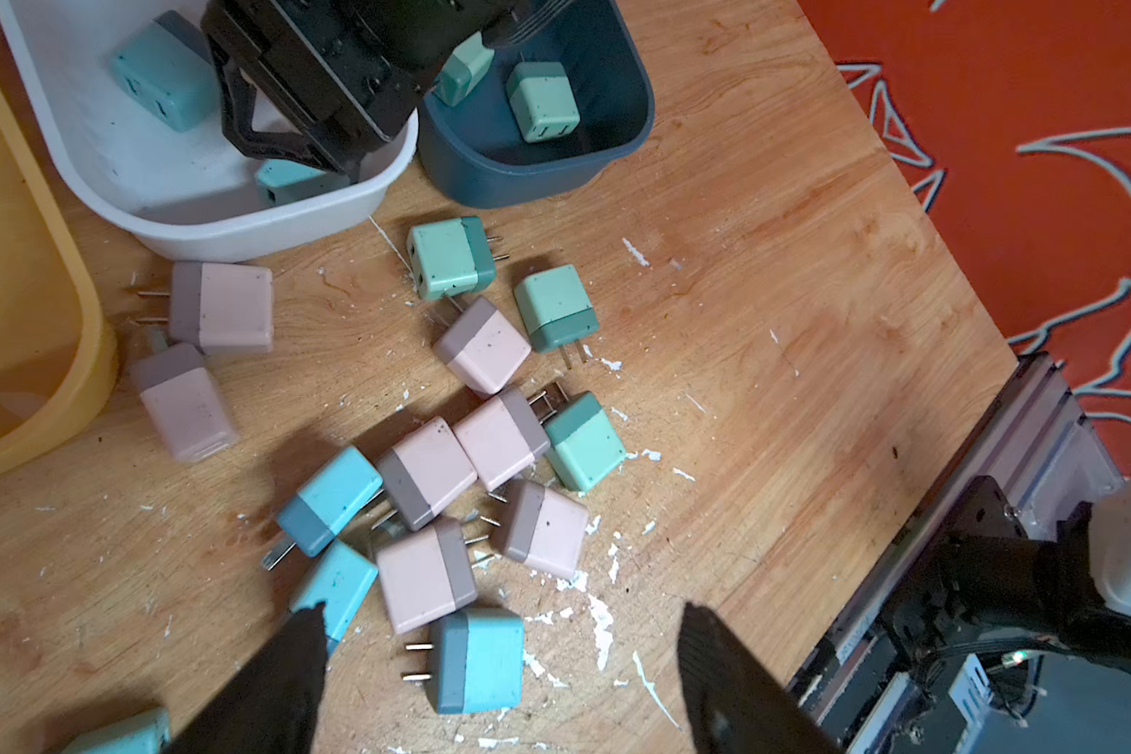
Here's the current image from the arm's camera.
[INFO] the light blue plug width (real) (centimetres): 5
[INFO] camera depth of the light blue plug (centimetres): 25
